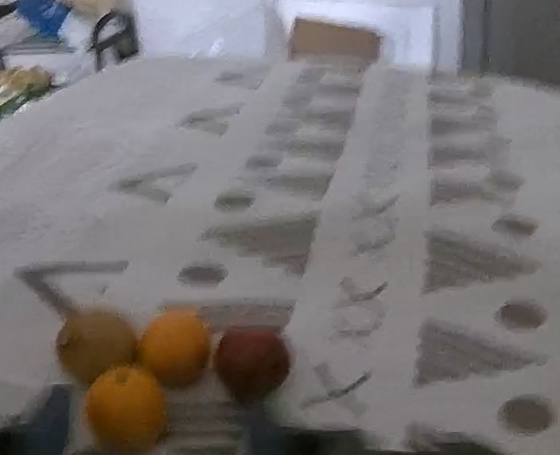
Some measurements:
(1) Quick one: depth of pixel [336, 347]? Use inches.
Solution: 8.0 inches
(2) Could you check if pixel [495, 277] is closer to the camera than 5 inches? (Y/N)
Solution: N
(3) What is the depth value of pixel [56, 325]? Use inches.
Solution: 8.3 inches
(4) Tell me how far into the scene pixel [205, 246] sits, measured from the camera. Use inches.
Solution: 9.8 inches
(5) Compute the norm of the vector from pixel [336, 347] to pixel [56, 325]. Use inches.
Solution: 4.1 inches
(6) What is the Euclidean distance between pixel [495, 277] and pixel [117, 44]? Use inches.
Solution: 68.1 inches
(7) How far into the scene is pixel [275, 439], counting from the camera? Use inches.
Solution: 3.8 inches
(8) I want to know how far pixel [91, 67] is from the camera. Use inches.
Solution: 66.0 inches
